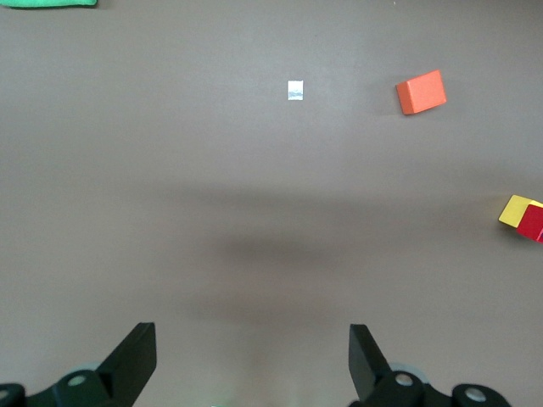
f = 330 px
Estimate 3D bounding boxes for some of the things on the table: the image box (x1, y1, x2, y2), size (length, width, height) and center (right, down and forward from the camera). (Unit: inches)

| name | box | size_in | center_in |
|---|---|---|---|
| orange block | [396, 70, 446, 114] | [2.3, 2.0, 1.8] | [8.8, -6.6, 19.6] |

